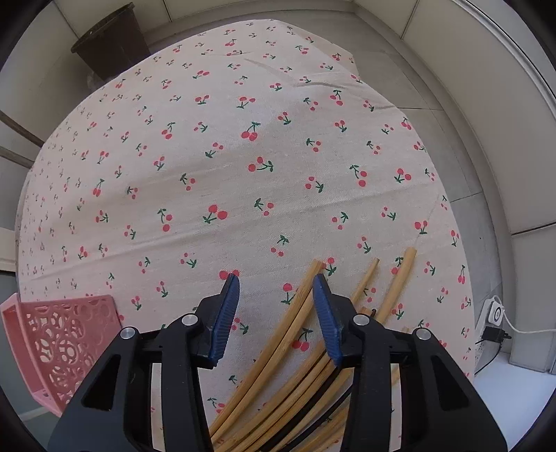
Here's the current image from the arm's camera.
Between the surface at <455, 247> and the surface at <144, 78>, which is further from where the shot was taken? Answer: The surface at <144, 78>.
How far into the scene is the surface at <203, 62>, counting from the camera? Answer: 173 mm.
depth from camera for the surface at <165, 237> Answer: 145 mm.
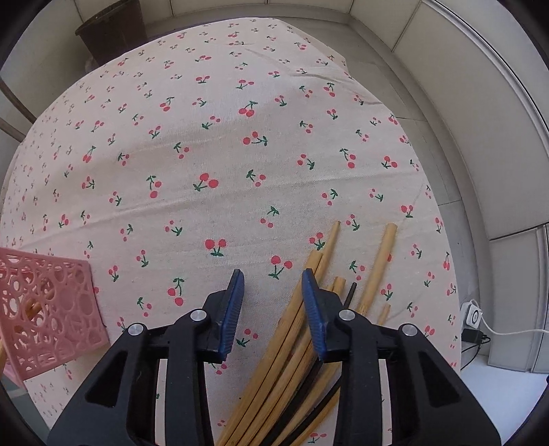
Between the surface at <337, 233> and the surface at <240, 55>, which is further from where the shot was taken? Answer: The surface at <240, 55>.
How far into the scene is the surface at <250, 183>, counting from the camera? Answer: 143 mm.
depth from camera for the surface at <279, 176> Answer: 146 mm.
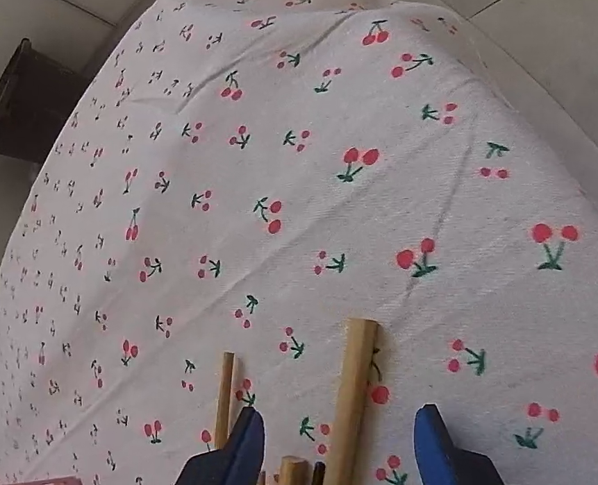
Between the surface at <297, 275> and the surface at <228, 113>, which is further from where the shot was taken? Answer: The surface at <228, 113>.
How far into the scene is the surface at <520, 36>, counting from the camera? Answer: 396 mm.
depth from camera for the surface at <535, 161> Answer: 119 mm.
